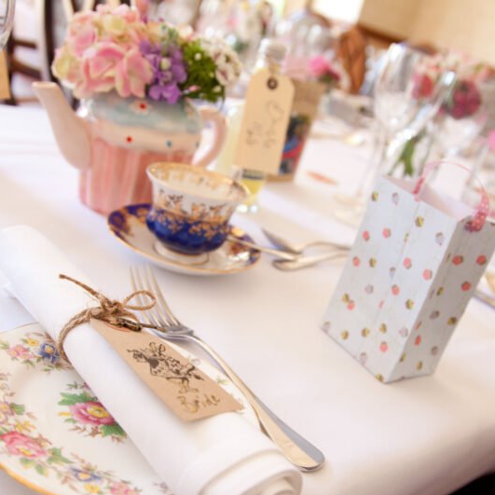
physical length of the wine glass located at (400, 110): 0.215 m
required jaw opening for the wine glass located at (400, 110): 0.075 m
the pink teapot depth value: 0.639 m
